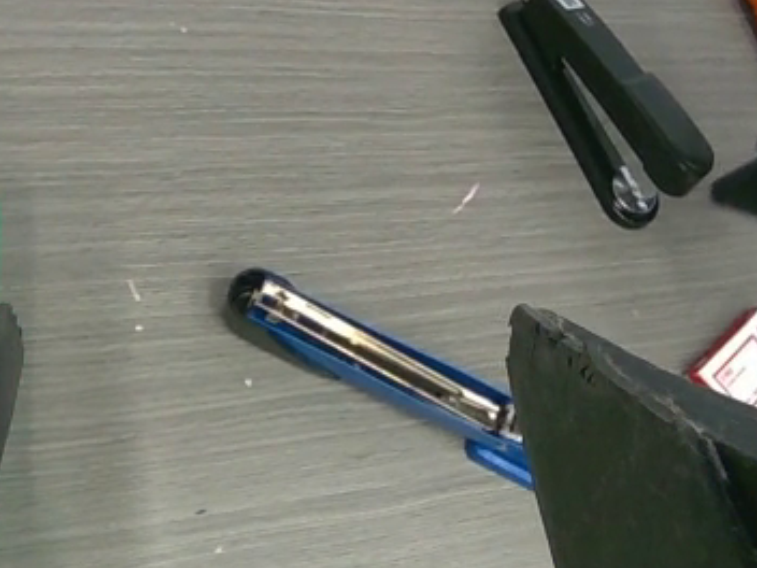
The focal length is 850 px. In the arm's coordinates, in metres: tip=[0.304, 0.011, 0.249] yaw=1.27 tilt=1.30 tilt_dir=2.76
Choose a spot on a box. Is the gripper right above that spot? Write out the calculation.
Box: at (751, 360)
Spot straight below the gripper: (121, 476)
Gap right in the image ≈ 0.334 m
Gap up in the image ≈ 0.067 m
Image right, in the arm's axes = (cos(yaw), sin(yaw)) = (cos(1.27), sin(1.27)) = (0.296, 0.955)
Image up, in the arm's axes = (-sin(yaw), cos(yaw)) = (-0.955, 0.296)
Move = gap right × image right + gap up × image up = 0.334 × (0.296, 0.955) + 0.067 × (-0.955, 0.296) = (0.035, 0.339) m
Goal = tip + move = (0.304, 0.011) + (0.035, 0.339) = (0.339, 0.350) m
Distance to move = √(0.035² + 0.339²) = 0.341 m
Lined up (within 0.02 m)? 0.341 ≥ 0.02, so no
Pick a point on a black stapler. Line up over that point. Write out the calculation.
Black stapler: at (601, 97)
Spot straight below the gripper: (121, 476)
Gap right in the image ≈ 0.243 m
Gap up in the image ≈ 0.201 m
Image right, in the arm's axes = (cos(yaw), sin(yaw)) = (cos(1.27), sin(1.27)) = (0.296, 0.955)
Image up, in the arm's axes = (-sin(yaw), cos(yaw)) = (-0.955, 0.296)
Move = gap right × image right + gap up × image up = 0.243 × (0.296, 0.955) + 0.201 × (-0.955, 0.296) = (-0.120, 0.292) m
Goal = tip + move = (0.304, 0.011) + (-0.120, 0.292) = (0.184, 0.303) m
Distance to move = √((-0.120)² + 0.292²) = 0.316 m
Lined up before the move (within 0.02 m)? 0.316 ≥ 0.02, so no
